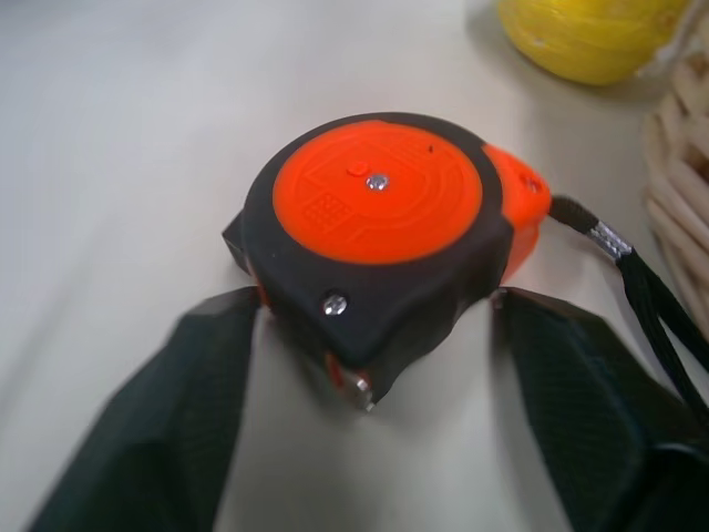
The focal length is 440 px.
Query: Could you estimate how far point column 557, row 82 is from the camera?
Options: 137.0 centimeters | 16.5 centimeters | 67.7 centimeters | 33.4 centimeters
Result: 16.5 centimeters
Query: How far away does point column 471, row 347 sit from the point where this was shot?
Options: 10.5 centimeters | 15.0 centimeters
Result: 10.5 centimeters
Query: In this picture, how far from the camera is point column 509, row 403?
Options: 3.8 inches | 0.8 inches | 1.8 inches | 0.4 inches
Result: 3.8 inches
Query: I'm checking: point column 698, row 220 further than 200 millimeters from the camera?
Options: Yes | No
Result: No
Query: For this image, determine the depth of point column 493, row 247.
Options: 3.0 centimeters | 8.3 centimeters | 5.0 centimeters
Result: 8.3 centimeters
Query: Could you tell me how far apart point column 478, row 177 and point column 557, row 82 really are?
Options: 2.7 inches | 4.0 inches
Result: 4.0 inches
